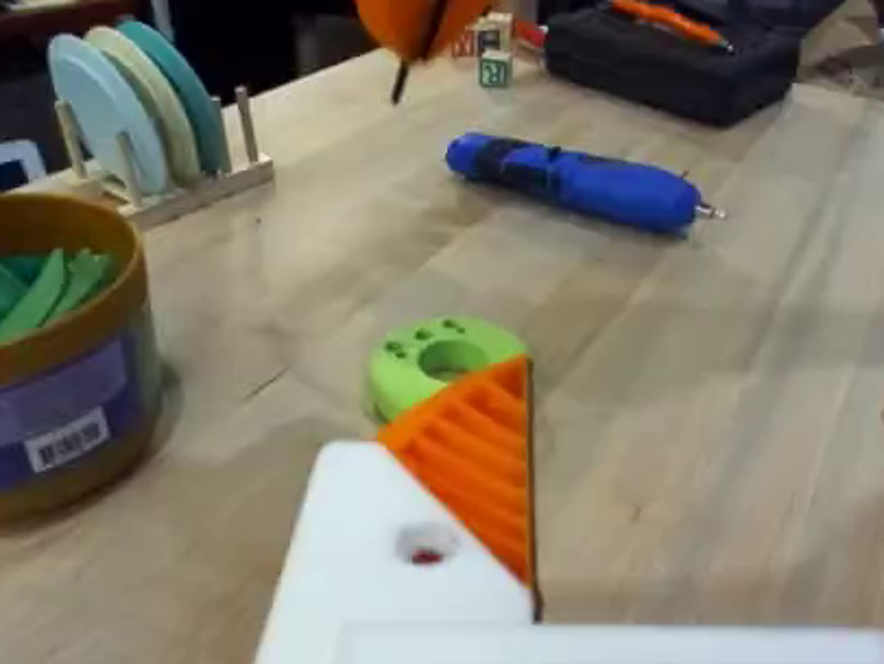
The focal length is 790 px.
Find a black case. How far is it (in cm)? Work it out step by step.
Location: (610, 53)
Endpoints: (547, 53), (791, 83)
Size in pixels = √((791 − 547)² + (83 − 53)²) = 246 px
True size ≈ 26.6 cm
Depth = focal length × true size ÷ size in pixels = 790 × 26.6 ÷ 246 = 85.4 cm
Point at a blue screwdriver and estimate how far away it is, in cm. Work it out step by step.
Location: (629, 193)
Endpoints: (448, 148), (721, 216)
Size in pixels = √((721 − 448)² + (216 − 148)²) = 281 px
True size ≈ 22.4 cm
Depth = focal length × true size ÷ size in pixels = 790 × 22.4 ÷ 281 = 63.0 cm
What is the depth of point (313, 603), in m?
0.121
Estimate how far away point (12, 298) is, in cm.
34.2
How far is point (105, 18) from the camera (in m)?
1.431
